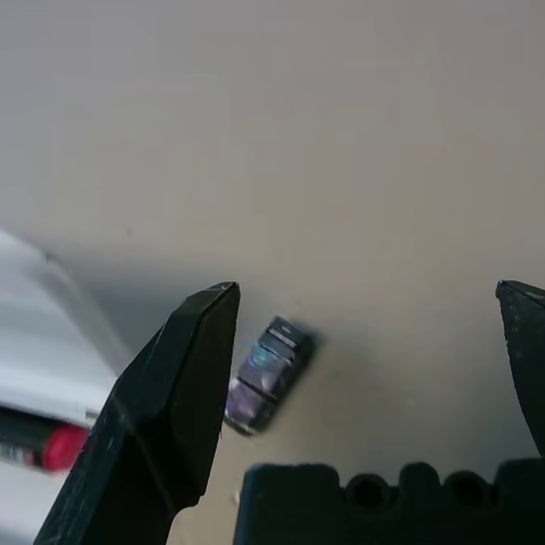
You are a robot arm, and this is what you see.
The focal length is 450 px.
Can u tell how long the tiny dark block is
It comes to about 4 centimeters.
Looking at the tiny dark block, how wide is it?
The tiny dark block: about 2 centimeters.
